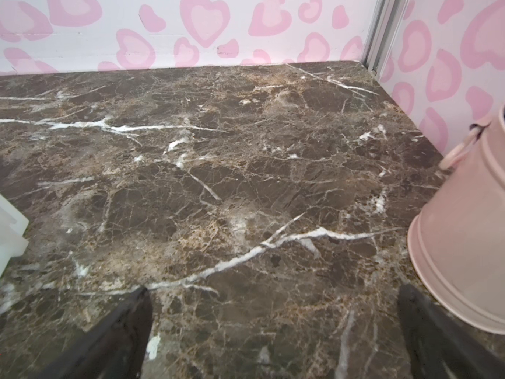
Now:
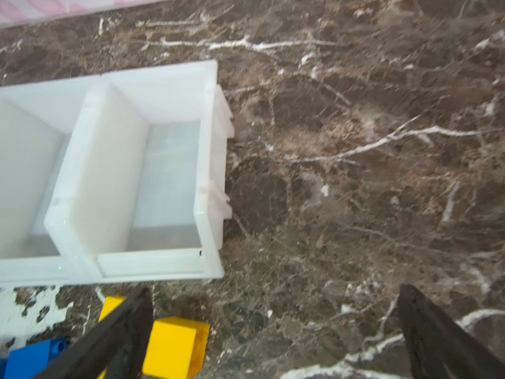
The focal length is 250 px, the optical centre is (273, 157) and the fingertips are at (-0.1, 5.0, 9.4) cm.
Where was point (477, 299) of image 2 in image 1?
out of view
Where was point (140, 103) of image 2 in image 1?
out of view
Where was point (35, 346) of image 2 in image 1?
out of view
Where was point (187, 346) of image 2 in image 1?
out of view
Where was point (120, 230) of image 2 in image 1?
out of view
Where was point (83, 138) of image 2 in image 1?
out of view
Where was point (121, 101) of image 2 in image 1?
out of view
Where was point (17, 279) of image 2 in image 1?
out of view
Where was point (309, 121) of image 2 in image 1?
[158, 225]
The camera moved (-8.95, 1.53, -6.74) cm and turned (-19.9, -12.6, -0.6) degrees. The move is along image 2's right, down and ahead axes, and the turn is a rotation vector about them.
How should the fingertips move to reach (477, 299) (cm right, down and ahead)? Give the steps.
Same point in image 1: out of view, so can't triangulate
Estimated depth ≈ 20.6 cm
Right of the camera ≈ 16.9 cm
Down from the camera ≈ 11.0 cm
Offset = (right, down, depth) - fingertips = (16.9, 11.0, 20.6) - (-0.1, 5.0, 9.4) = (17.0, 6.0, 11.2) cm
Between the fingers? no
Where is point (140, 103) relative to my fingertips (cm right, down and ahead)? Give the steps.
Same point in image 1: out of view, so can't triangulate
Estimated depth ≈ 27.6 cm
Right of the camera ≈ -14.7 cm
Down from the camera ≈ -5.6 cm
Offset = (right, down, depth) - fingertips = (-14.7, -5.6, 27.6) - (-0.1, 5.0, 9.4) = (-14.6, -10.6, 18.2) cm
Between the fingers? no
